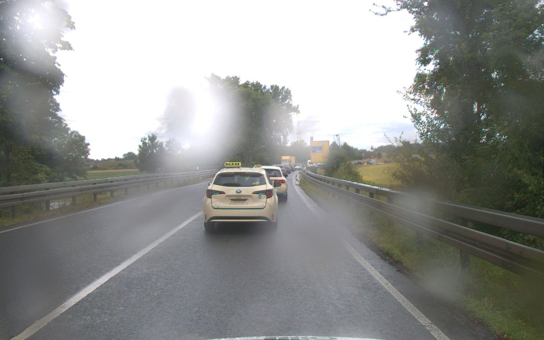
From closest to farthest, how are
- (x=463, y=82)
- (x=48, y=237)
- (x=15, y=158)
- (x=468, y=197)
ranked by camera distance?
(x=48, y=237) → (x=468, y=197) → (x=463, y=82) → (x=15, y=158)

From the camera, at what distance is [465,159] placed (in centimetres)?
1307

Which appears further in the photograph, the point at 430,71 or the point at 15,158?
the point at 15,158

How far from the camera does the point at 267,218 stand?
33.2 ft

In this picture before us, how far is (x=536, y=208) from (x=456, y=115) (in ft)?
17.0

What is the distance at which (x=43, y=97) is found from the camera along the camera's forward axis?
56.0 ft

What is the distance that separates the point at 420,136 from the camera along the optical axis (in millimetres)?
13775

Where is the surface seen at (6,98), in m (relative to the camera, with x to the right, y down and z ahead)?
(-9.06, -2.18, 15.33)

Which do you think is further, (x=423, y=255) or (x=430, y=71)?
(x=430, y=71)

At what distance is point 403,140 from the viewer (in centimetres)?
1456

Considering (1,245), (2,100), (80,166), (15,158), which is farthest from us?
(80,166)

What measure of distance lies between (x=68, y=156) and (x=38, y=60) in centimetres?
4019

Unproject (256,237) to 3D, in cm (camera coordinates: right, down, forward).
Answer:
(-43, 144, 992)

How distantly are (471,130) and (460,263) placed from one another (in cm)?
806

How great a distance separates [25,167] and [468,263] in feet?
60.4

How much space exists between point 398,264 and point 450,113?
262 inches

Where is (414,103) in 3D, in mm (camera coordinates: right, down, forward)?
(4101, -1804, 13581)

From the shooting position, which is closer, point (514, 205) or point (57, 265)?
point (57, 265)

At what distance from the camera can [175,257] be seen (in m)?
7.59

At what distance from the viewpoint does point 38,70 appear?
691 inches

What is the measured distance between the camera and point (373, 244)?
8.87 meters

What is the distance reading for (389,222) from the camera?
439 inches

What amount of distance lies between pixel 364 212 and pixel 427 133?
116 inches
